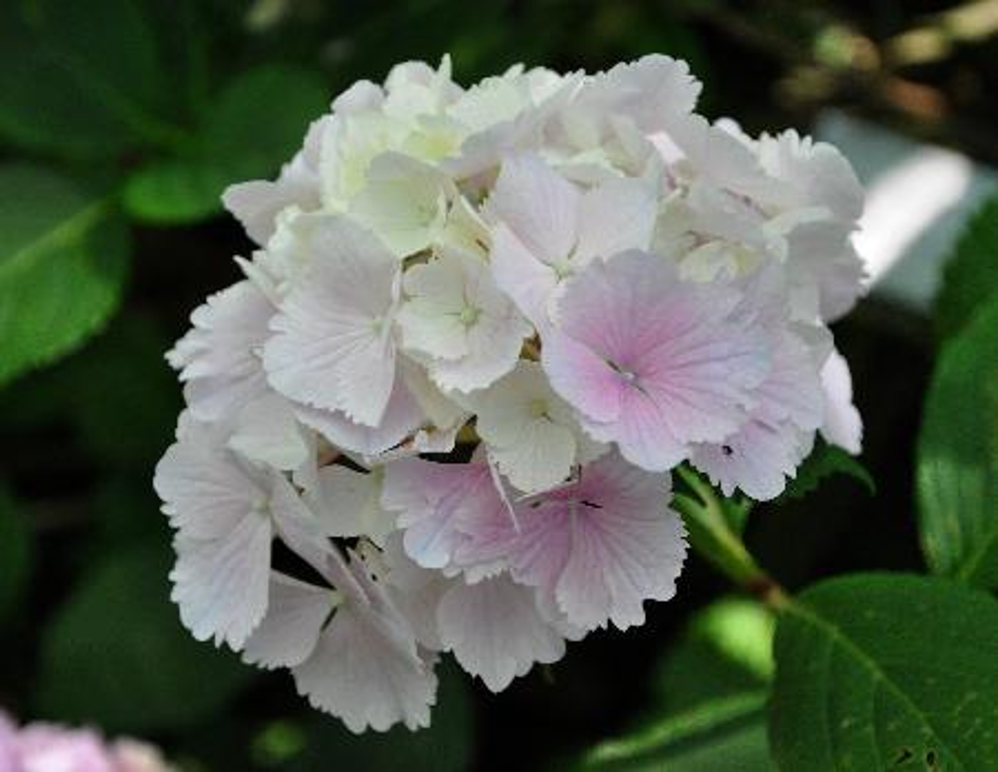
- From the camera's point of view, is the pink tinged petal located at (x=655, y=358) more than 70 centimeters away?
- nope
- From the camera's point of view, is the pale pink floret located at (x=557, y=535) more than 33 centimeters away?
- yep
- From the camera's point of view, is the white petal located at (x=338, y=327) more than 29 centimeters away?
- yep
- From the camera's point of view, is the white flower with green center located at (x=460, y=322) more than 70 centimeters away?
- nope
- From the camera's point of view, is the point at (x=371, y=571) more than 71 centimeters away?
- nope
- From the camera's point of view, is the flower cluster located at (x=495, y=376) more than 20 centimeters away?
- yep
